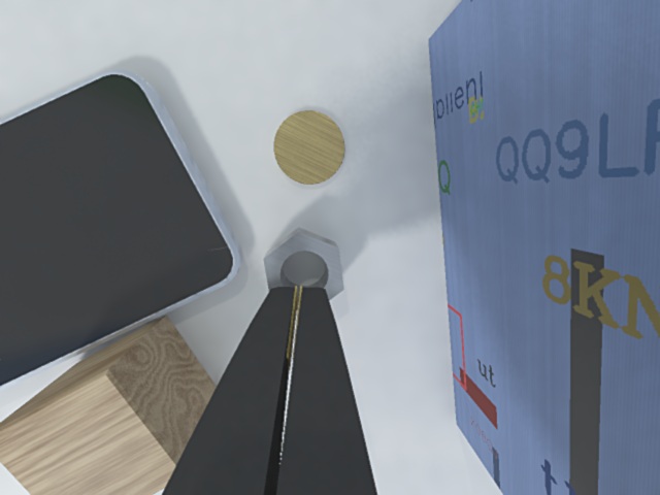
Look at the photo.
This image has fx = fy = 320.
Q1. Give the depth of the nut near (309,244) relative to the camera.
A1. Estimated at 10.6 cm.

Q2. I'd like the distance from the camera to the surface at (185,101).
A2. Its depth is about 10.7 cm.

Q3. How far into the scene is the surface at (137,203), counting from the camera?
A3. The camera is 10.4 cm from the surface at (137,203).

